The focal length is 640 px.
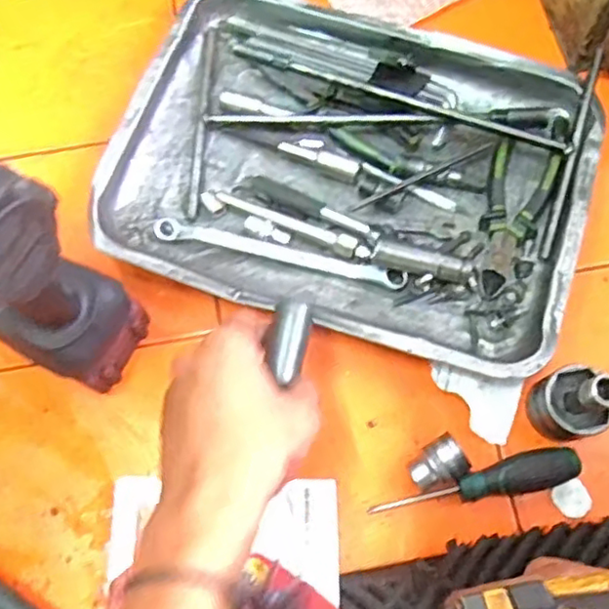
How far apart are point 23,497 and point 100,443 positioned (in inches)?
2.71

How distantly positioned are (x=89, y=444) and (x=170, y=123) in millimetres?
292

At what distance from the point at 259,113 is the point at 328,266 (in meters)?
0.155

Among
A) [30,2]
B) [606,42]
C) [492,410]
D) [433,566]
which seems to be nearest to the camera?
[433,566]

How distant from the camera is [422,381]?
1.659 ft

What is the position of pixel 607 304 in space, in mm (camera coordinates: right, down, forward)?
(253, 0, 534)

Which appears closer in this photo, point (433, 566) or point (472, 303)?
point (433, 566)

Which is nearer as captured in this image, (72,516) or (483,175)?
(72,516)

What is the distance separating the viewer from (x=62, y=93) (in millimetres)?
604

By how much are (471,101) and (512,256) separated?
16.1 cm

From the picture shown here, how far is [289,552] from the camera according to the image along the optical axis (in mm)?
477

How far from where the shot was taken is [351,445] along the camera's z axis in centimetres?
49.7

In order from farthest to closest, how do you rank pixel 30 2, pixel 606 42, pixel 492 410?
pixel 30 2, pixel 606 42, pixel 492 410

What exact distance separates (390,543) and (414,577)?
1.14 inches

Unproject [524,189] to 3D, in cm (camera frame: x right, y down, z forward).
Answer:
(19.3, -10.0, 56.0)

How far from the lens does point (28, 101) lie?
0.599 m

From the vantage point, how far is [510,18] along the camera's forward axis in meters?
0.683

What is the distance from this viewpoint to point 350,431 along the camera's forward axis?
50.0cm

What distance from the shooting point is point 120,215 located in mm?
543

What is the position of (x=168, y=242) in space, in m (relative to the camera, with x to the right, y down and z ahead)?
(-0.115, -0.052, 0.538)

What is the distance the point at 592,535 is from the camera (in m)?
0.462

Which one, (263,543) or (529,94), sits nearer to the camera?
(263,543)

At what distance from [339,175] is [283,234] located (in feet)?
0.254
